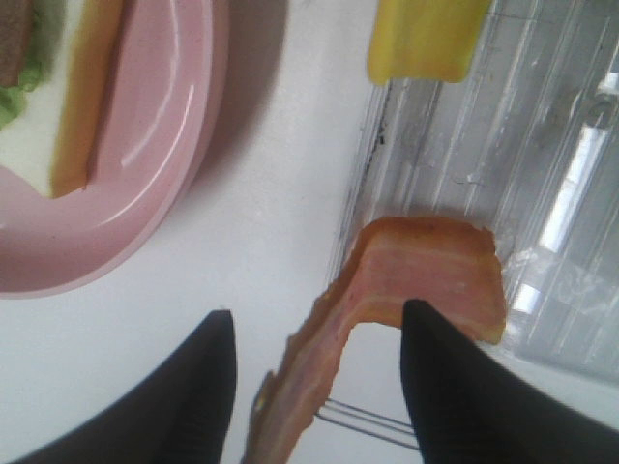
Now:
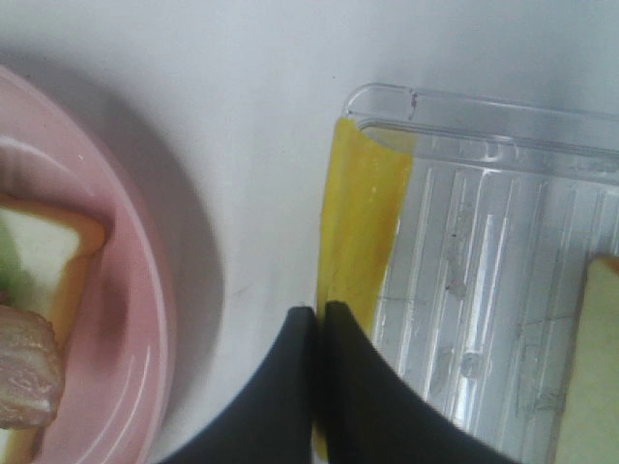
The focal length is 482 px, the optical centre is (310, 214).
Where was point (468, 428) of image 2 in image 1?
[580, 192]
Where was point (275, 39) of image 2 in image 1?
out of view
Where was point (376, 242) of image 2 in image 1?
out of view
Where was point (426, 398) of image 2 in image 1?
[531, 148]
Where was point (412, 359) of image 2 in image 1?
[522, 98]
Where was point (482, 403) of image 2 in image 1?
[605, 161]
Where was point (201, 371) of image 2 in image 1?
[260, 103]
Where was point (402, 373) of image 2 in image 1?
[505, 118]
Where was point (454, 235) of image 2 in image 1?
out of view
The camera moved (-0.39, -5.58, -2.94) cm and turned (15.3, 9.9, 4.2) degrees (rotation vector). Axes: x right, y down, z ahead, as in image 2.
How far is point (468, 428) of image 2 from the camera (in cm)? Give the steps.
Match in image 1: (580, 192)
Lens distortion: small
With the camera's turn undone = (580, 192) rotated by (-15.3, -9.9, -4.2) degrees = (485, 303)
Disparity in y = 303 - 428 = -125 px
Pixels from centre = 303 - 214 = 89 px
Depth = (focal length * move down - pixels from centre * move ahead) / disparity = (482 * (-5.58) - 89 * (-2.94)) / (-125) = (-2689.56 - (-261.66)) / (-125) = -2427.9 / (-125) = 19.4 cm
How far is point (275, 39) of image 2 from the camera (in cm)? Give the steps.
Match in image 1: out of view, so can't triangulate
Depth by eye ~ 18.9 cm
